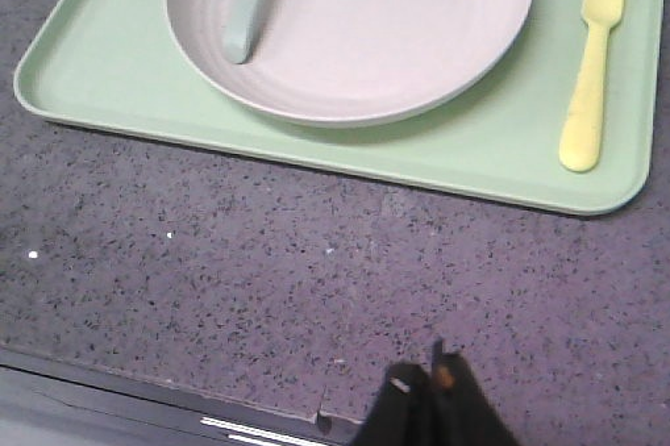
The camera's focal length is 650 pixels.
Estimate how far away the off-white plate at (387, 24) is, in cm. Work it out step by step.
Actual size ≈ 20.2 cm
Edge pixels: (171, 29), (519, 29)
Size in pixels = 519 - 171 = 348 px
Depth = focal length * actual size / size in pixels = 650 * 20.2 / 348 = 37.7 cm
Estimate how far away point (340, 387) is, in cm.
31.3
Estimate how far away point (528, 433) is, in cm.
30.0
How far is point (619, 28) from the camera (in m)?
0.408
